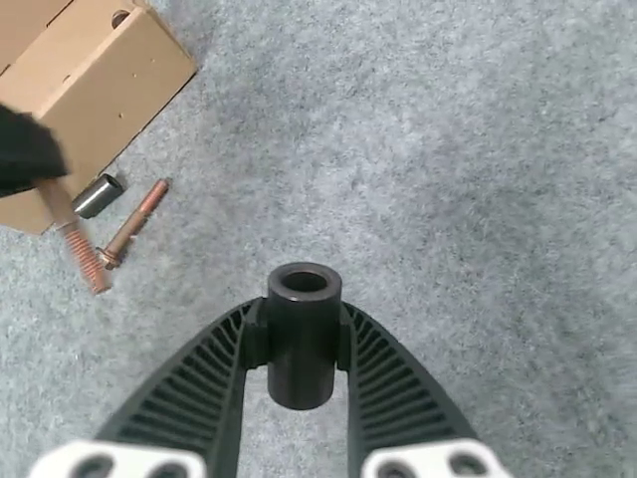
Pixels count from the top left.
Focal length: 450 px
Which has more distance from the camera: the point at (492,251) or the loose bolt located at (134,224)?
loose bolt located at (134,224)
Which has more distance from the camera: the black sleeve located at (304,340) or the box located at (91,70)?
box
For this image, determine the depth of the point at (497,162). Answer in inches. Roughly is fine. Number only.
11
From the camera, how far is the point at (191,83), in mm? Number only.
356
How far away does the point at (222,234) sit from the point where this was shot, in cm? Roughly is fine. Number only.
31
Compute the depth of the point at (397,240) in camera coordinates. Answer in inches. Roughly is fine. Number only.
11
